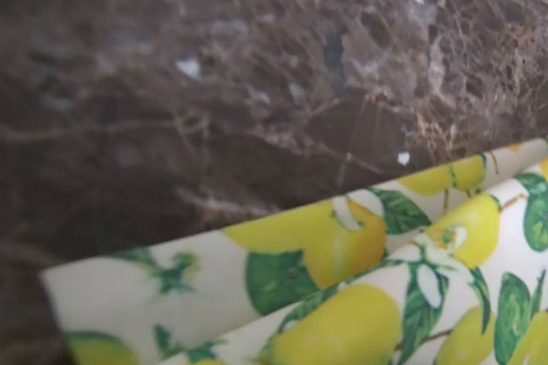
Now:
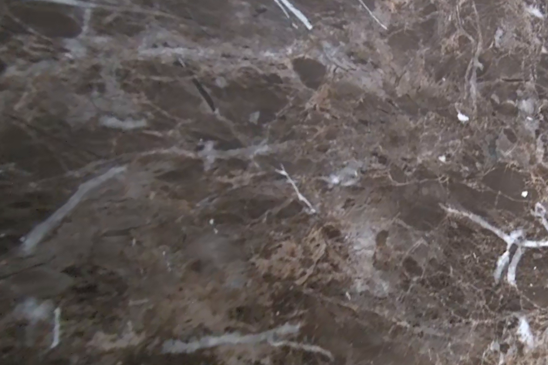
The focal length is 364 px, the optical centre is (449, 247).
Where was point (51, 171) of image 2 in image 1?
out of view
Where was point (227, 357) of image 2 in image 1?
out of view
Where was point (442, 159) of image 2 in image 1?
[188, 69]
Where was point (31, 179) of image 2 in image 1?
out of view
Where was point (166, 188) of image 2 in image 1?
out of view
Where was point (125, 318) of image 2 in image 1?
out of view
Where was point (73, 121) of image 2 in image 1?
out of view
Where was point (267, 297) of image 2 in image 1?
out of view
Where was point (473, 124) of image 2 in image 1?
out of view
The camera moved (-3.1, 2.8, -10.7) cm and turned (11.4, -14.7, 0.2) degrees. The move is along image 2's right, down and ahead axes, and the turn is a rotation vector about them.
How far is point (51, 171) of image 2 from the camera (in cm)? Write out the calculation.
Match in image 1: out of view, so can't triangulate
Estimated depth ≈ 13.5 cm
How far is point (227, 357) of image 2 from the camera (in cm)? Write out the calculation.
Match in image 1: out of view, so can't triangulate
Estimated depth ≈ 14.2 cm
